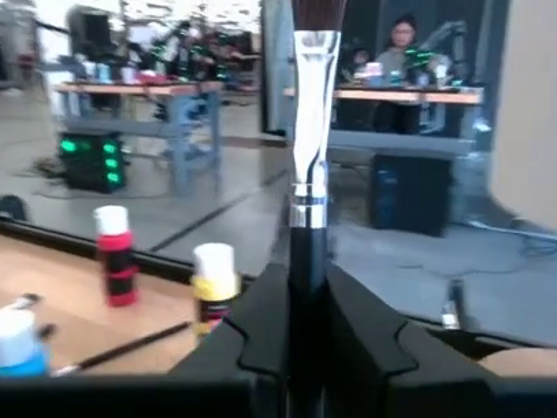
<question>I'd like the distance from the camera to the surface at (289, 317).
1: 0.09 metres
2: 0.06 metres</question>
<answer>1</answer>
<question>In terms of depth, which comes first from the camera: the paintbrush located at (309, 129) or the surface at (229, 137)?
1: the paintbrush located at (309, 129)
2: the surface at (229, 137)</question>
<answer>1</answer>
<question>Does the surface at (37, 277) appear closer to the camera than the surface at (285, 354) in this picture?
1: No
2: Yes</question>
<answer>1</answer>
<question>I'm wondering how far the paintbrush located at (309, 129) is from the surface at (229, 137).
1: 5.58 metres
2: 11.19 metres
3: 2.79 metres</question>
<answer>1</answer>
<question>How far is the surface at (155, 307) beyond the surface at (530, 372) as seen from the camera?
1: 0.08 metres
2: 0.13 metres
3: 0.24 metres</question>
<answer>2</answer>
